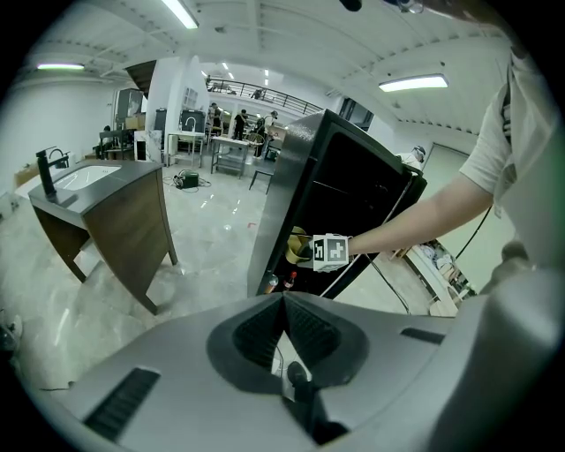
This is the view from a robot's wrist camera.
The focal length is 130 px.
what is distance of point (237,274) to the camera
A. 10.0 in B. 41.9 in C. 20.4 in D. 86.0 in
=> B. 41.9 in
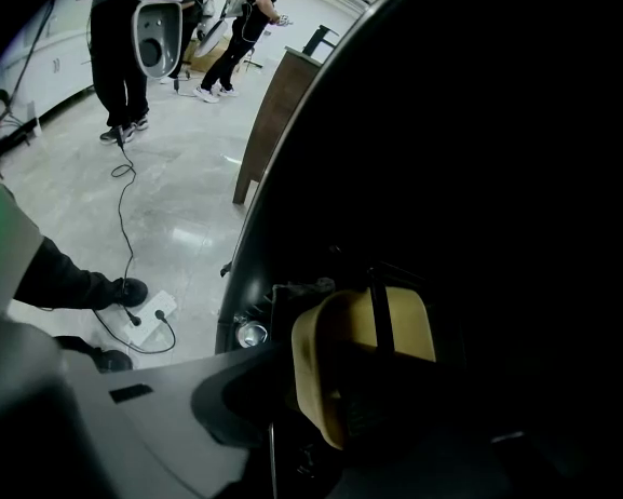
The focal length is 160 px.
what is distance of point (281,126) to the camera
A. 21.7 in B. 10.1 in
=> A. 21.7 in
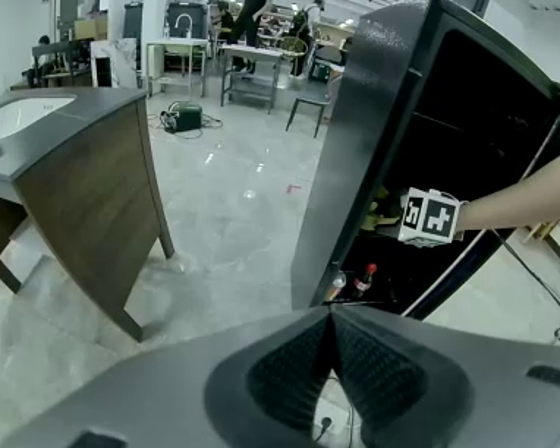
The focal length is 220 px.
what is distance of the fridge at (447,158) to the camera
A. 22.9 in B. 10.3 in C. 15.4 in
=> C. 15.4 in
